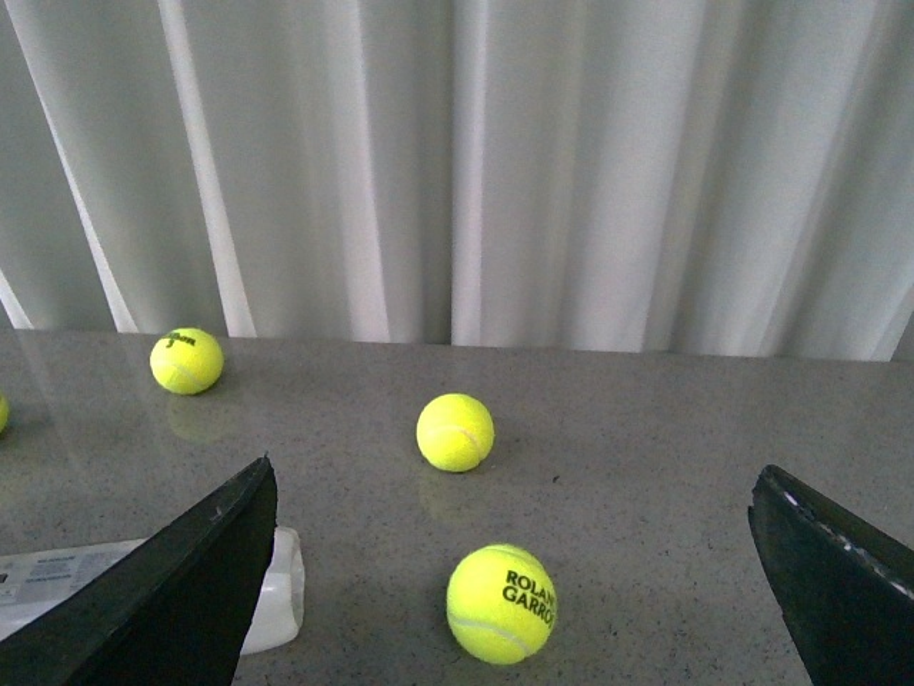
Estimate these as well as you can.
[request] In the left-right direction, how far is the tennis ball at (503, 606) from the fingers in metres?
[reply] Right 0.018 meters
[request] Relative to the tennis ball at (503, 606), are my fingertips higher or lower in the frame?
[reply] Higher
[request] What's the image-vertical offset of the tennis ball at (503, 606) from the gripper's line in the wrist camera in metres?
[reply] Down 0.222 meters
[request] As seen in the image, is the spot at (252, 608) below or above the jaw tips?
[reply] Below
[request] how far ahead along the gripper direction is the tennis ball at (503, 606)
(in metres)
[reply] 0.133 meters
